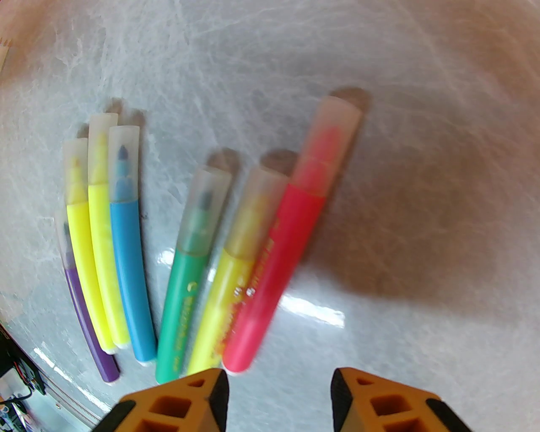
- Does the blue pen at (122, 138) sit sideways between the green pen at (211, 183) and the image's left edge?
[1] no
[2] yes
- [2]
- If I poke the left side of the red pen at (336, 122), as seen in the image, does it move closer to the blue pen at (122, 138)?
[1] yes
[2] no
- [2]
